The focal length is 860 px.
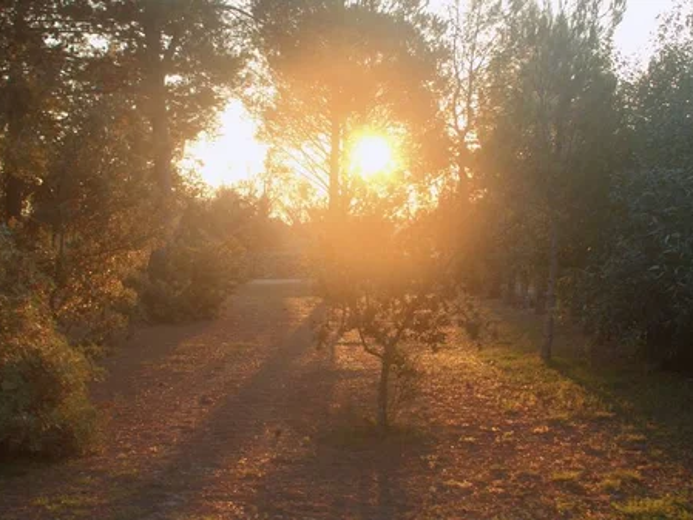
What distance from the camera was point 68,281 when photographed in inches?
425

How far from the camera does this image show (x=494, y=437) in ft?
31.4

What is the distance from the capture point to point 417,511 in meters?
6.76

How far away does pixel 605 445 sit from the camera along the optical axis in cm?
906

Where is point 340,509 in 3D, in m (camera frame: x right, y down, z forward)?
(-0.05, 1.95, 6.74)

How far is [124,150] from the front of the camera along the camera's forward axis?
11361 mm

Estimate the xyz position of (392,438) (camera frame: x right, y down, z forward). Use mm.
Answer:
(498, 1924, 9264)

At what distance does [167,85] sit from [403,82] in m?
8.07

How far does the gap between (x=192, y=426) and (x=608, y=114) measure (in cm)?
839

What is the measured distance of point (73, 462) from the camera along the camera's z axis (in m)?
7.91

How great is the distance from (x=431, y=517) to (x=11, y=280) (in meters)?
4.29

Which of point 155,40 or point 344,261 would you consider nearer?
point 344,261

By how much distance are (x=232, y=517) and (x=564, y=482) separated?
3006 mm

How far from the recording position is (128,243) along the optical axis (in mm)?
11296

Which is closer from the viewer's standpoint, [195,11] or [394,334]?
[394,334]

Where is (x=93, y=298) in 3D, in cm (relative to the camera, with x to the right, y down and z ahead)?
(-325, 50, 1117)

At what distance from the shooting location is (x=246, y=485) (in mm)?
7423

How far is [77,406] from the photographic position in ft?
25.9

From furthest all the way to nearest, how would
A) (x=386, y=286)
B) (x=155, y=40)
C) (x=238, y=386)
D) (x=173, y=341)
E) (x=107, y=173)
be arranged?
(x=173, y=341) > (x=155, y=40) > (x=238, y=386) > (x=107, y=173) > (x=386, y=286)

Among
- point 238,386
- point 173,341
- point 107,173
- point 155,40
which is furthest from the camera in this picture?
point 173,341

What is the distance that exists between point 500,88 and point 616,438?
7.81 meters

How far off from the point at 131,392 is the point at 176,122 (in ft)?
28.6

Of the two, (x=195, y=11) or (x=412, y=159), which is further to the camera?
(x=195, y=11)
